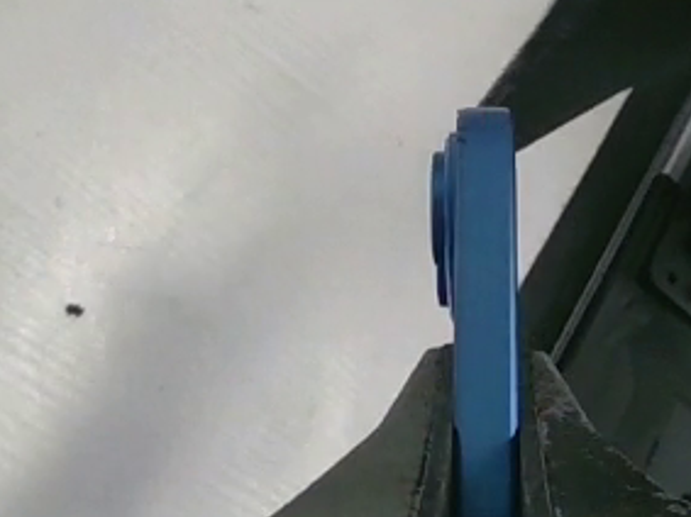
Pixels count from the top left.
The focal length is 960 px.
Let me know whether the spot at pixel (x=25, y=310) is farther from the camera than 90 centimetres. Nope.
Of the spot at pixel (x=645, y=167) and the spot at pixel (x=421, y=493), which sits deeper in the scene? The spot at pixel (x=645, y=167).
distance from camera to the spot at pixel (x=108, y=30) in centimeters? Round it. 38 centimetres.
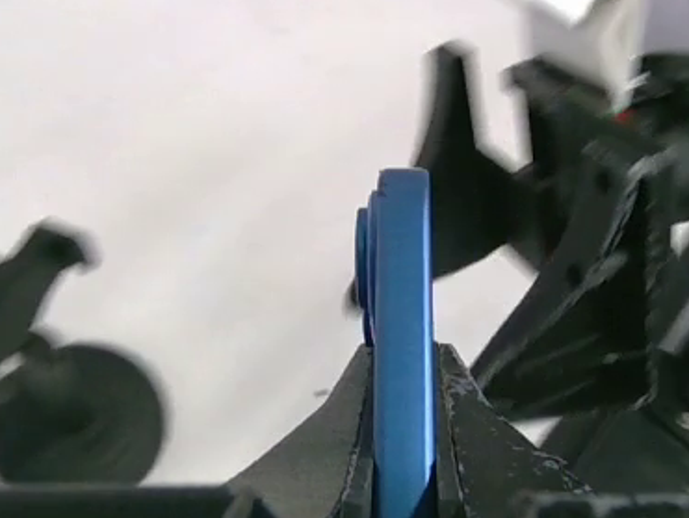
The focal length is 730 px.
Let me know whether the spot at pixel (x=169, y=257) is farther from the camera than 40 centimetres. Yep.
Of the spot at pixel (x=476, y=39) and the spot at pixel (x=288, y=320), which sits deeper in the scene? The spot at pixel (x=476, y=39).
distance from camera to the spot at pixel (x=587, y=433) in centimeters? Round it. 55 centimetres.
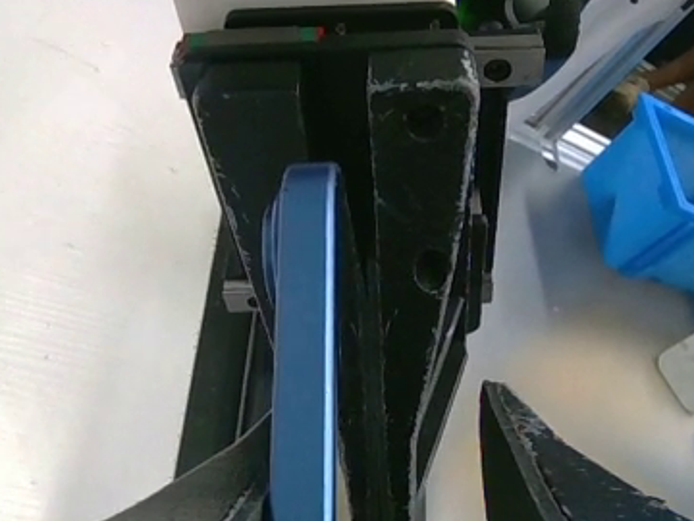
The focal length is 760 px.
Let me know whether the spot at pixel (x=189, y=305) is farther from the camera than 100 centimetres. Nope.
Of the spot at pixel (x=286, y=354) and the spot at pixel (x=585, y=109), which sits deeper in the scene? The spot at pixel (x=585, y=109).
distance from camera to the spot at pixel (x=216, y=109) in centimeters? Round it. 16 centimetres.
